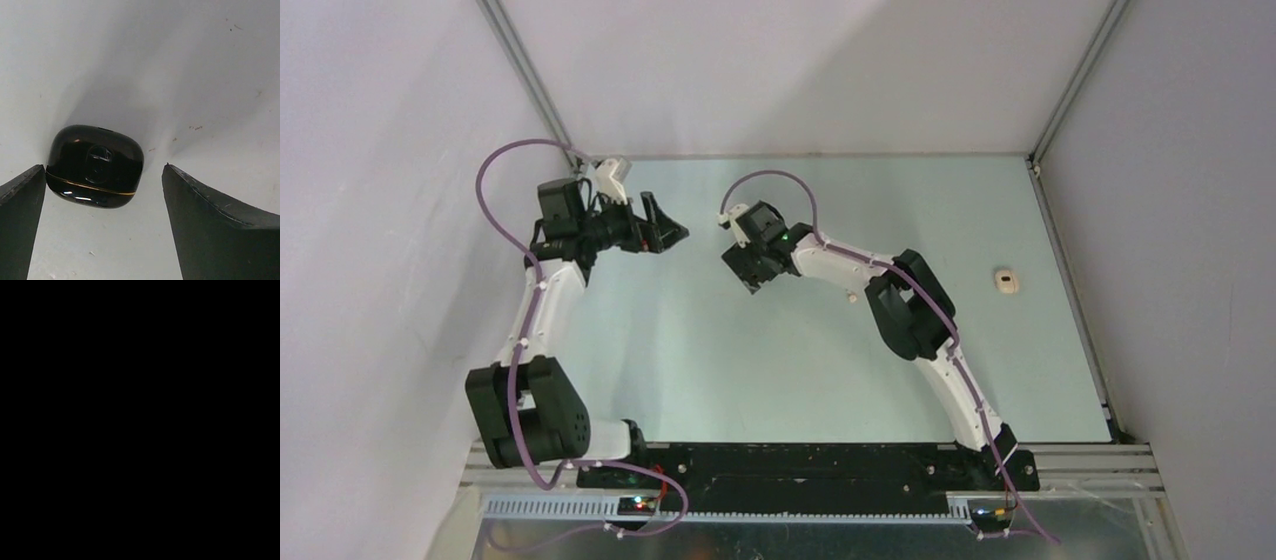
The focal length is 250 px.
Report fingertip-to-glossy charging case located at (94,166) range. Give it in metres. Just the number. 0.014
